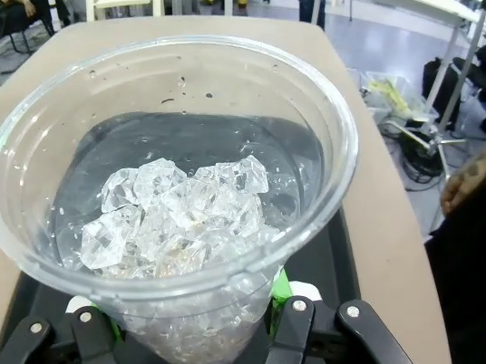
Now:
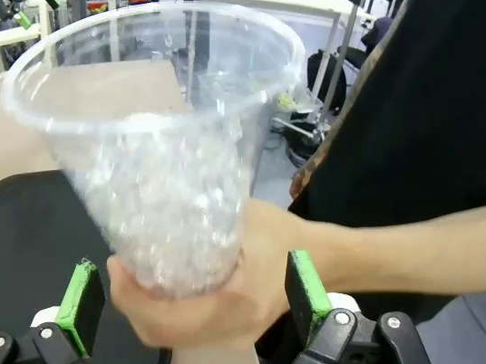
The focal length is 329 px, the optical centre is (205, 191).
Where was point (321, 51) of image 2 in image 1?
[439, 59]
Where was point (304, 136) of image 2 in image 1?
[419, 145]
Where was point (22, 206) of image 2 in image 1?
hidden
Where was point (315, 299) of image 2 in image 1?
on the gripper
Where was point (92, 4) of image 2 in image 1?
out of view
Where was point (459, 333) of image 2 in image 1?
out of view
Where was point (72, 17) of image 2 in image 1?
out of view
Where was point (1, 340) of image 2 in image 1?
on the gripper
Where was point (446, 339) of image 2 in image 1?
out of view
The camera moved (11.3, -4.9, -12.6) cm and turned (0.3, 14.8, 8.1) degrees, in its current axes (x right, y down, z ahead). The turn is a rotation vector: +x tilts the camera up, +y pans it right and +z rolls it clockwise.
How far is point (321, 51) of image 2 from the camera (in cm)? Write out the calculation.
In image 1: (439, 59)
Lens distortion: too large to triangulate
Estimated depth ≈ 225.5 cm
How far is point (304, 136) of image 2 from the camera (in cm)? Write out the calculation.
In image 1: (419, 145)
Lens distortion: too large to triangulate
Estimated depth ≈ 200.3 cm
